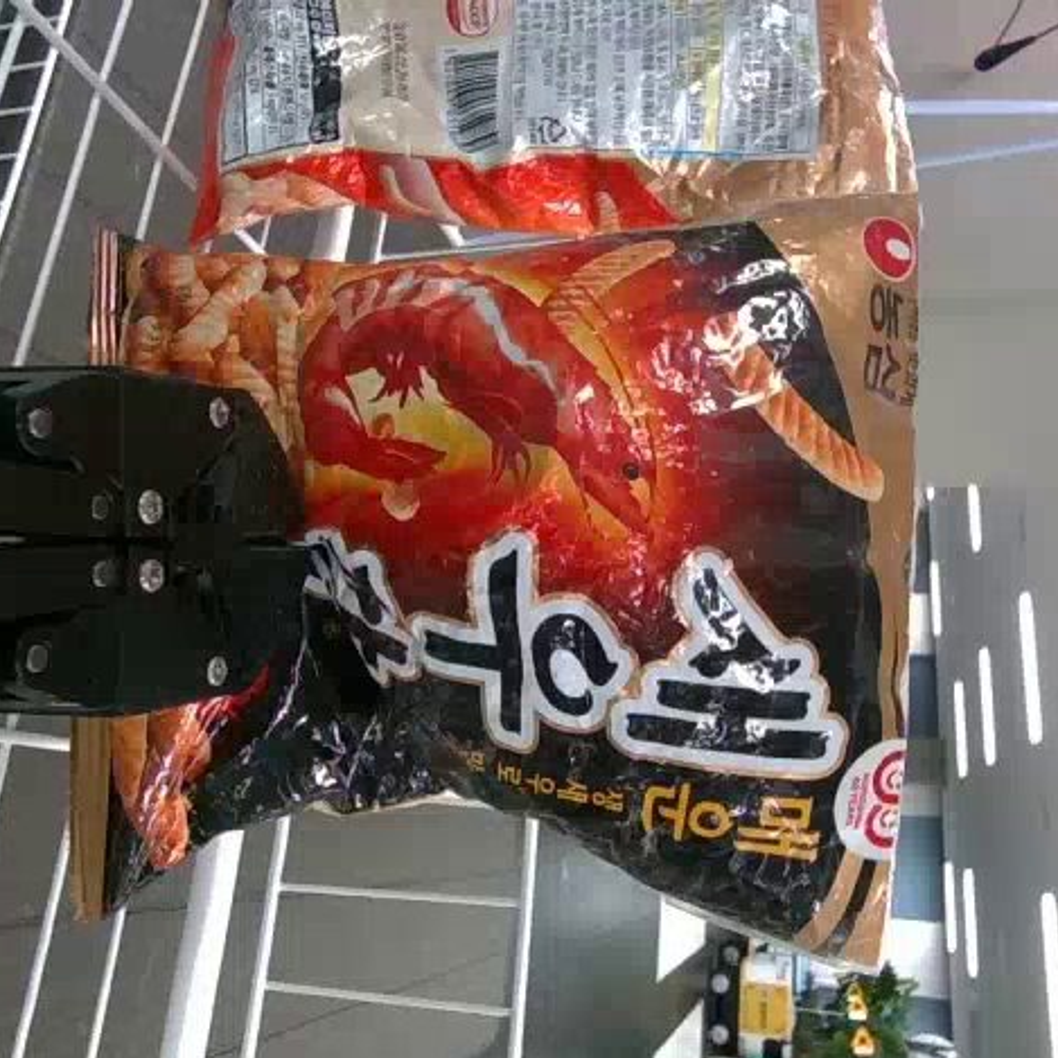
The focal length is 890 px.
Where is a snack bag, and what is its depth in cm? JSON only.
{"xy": [495, 113], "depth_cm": 24.9}
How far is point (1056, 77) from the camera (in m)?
1.384
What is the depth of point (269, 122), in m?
0.243
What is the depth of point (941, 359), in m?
1.448
